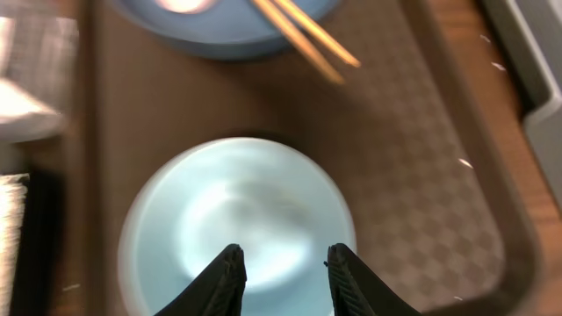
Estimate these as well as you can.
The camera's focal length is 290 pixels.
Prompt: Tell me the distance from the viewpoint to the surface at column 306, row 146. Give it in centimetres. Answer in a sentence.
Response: It's 22.0 centimetres away.

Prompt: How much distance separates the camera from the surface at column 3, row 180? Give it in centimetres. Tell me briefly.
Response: Roughly 20.7 centimetres from the viewpoint.

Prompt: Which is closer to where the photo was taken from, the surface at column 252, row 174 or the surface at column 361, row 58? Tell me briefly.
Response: Should be the surface at column 252, row 174.

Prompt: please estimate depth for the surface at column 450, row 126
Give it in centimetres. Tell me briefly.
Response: Roughly 22.8 centimetres.

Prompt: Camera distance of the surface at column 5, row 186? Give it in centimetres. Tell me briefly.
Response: Roughly 20.6 centimetres from the viewpoint.

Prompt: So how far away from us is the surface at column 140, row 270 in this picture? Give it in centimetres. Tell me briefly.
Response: Roughly 15.2 centimetres.

